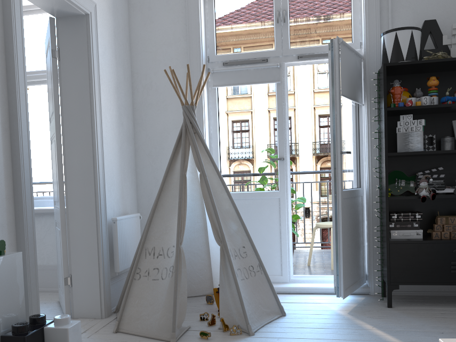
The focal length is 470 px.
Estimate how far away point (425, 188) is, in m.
3.139
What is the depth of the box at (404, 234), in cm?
341.6
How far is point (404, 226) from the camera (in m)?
3.386
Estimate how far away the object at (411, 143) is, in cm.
330.0
